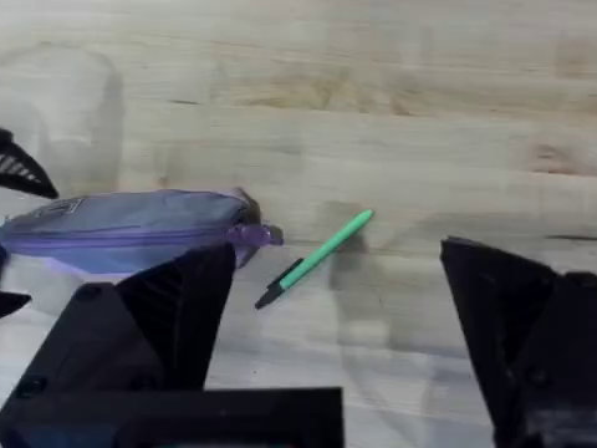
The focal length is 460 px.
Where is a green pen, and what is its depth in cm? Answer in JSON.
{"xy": [314, 259], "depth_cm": 43.7}
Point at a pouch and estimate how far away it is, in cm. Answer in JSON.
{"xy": [118, 230], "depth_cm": 36.6}
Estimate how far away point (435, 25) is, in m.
0.45
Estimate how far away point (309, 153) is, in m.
0.45
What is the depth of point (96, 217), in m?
0.39
